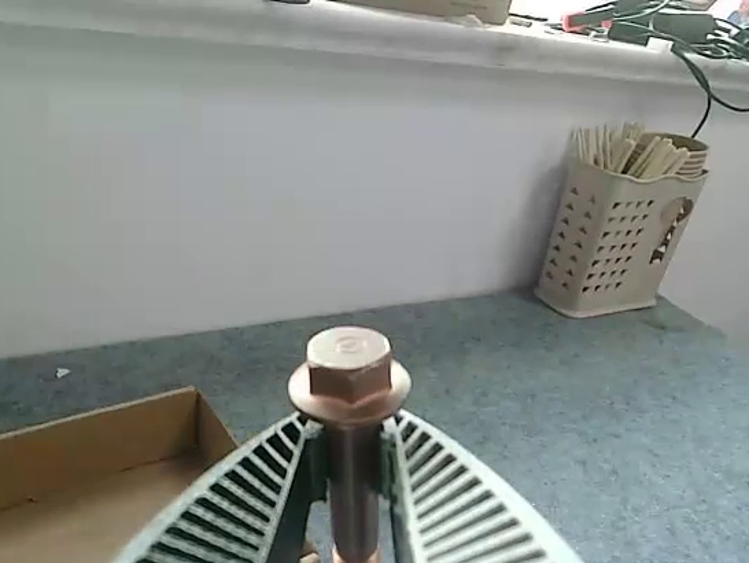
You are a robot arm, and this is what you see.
Determine whether the cardboard box at column 29, row 508 must move left or right to become horizontally centred in the image. -> right
Please say whether the copper bolt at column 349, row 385 appears left or right of the cardboard box at column 29, row 508 in the photo. -> right
Toward the beige slotted holder at column 620, row 225: must the copper bolt shift left or right in the frame? -> right
